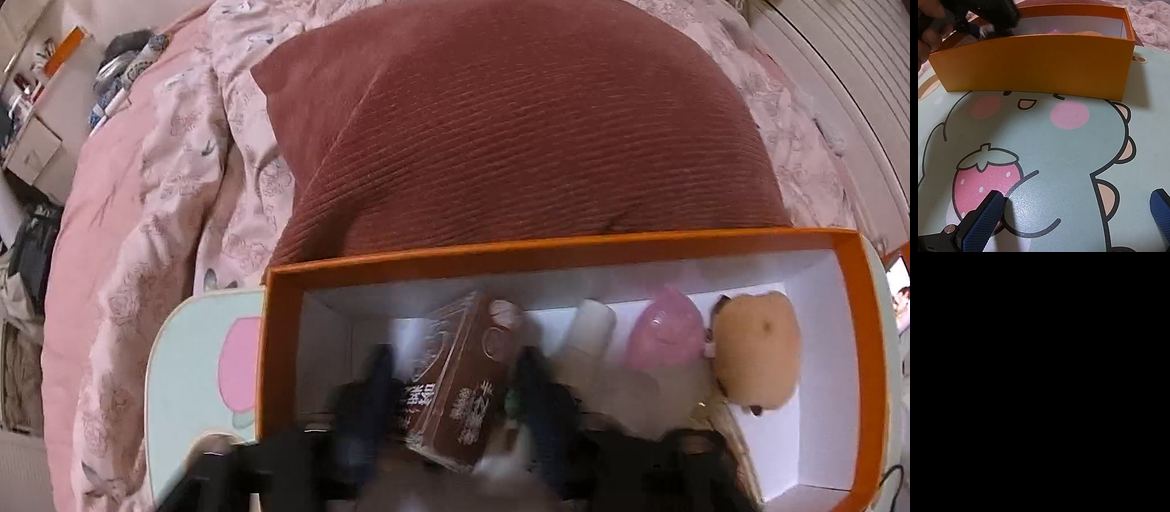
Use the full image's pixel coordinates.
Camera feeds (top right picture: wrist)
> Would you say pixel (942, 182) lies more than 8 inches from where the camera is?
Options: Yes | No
No
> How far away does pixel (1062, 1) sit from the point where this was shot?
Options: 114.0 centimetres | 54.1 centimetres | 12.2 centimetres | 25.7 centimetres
25.7 centimetres
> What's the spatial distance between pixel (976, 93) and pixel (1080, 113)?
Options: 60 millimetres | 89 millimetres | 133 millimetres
133 millimetres
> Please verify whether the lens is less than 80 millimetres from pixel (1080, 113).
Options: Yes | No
No
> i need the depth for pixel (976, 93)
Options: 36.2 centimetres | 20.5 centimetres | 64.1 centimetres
20.5 centimetres
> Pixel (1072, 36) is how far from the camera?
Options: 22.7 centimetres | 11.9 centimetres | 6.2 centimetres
11.9 centimetres
